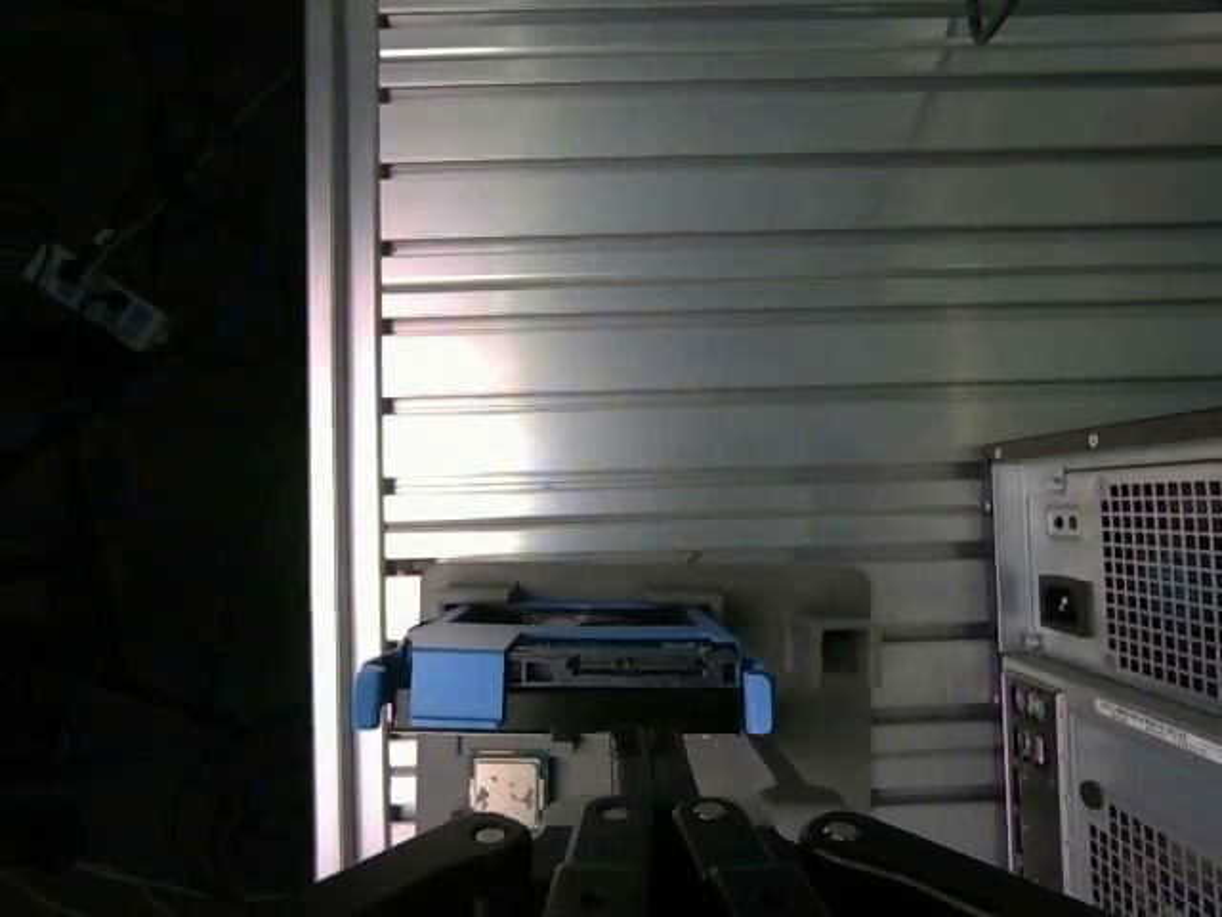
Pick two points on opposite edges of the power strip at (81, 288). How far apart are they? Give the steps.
Physical span ≈ 24.1 cm
Endpoints: (35, 258), (163, 341)
Span in pixels = √((163 - 35)² + (341 - 258)²) = 153 px
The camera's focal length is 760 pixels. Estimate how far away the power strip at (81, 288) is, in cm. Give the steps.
Distance = focal length × physical span / span in pixels = 760 × 24.1 / 153 = 119.7 cm
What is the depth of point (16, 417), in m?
1.180
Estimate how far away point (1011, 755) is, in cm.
35.0
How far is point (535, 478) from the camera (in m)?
0.373
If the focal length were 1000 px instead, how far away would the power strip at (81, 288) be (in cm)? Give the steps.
Distance = focal length × physical span / span in pixels = 1000 × 24.1 / 153 = 157.5 cm
